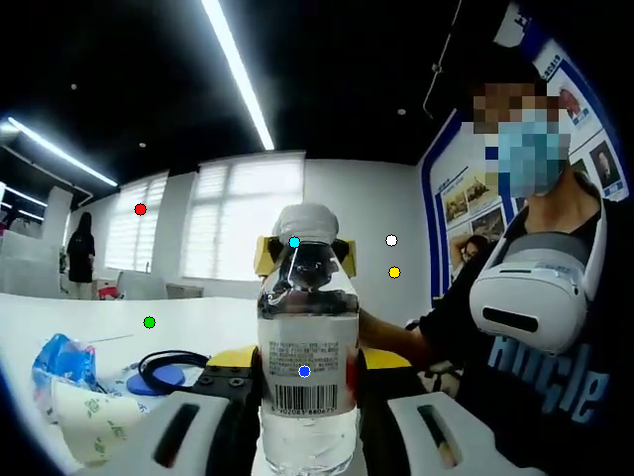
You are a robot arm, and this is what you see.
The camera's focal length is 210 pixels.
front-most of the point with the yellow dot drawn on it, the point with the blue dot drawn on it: point with the blue dot drawn on it
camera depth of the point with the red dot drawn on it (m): 2.61
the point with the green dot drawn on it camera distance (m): 0.49
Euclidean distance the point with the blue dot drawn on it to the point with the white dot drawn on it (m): 2.41
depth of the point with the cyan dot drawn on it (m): 0.10
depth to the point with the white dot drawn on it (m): 2.32
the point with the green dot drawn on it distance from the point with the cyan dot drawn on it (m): 0.69
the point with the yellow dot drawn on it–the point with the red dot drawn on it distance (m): 4.01
